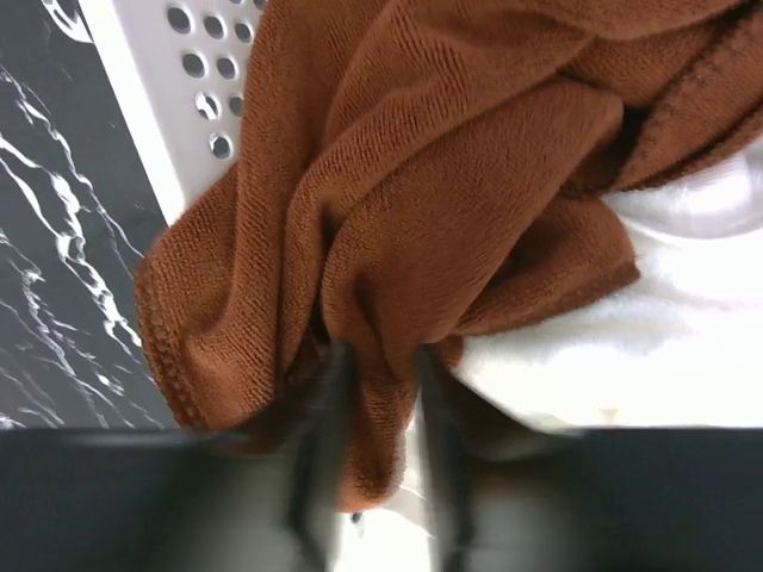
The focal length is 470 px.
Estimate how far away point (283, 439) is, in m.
0.07
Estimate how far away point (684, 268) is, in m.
0.14
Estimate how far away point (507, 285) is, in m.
0.13
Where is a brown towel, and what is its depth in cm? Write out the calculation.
Location: (433, 143)
Opposite edges: (245, 94), (616, 289)
Apparent size = sqrt((616 - 245)^2 + (289 - 94)^2) = 419 px
Physical size ≈ 11.8 cm
Distance from the camera = focal length * physical size / apparent size = 470 * 11.8 / 419 = 13.2 cm
